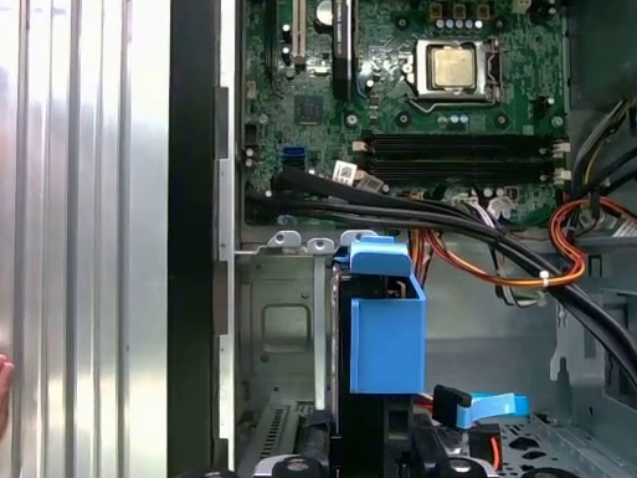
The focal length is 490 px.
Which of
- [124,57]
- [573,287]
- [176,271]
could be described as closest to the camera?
[176,271]

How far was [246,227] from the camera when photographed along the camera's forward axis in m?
0.366

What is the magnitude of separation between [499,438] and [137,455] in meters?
0.278

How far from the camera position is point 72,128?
0.388 m

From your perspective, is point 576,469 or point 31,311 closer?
point 576,469

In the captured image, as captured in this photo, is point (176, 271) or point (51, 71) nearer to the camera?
point (176, 271)

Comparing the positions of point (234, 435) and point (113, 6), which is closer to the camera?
point (234, 435)

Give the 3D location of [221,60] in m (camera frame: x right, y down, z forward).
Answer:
(-0.042, -0.078, 0.217)

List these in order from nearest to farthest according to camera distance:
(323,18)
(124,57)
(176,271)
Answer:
(176,271) < (323,18) < (124,57)

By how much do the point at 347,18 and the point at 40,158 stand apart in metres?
0.259

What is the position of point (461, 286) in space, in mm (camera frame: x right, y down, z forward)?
(111, 37, 376)

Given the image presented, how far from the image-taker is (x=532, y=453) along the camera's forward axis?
1.005ft

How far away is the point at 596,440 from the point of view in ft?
1.061

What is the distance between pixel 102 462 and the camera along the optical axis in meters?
0.379

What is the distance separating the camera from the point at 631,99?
345mm

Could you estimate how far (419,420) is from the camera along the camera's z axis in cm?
14.4

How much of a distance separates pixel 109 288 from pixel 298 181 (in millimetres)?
184

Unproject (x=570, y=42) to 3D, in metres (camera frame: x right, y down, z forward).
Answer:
(0.197, -0.153, 0.370)

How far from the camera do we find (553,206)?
358mm

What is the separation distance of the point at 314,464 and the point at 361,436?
0.029 m

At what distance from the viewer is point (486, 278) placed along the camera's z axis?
28.8cm

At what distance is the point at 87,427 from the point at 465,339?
11.64 inches

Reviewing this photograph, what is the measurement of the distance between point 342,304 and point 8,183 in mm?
356
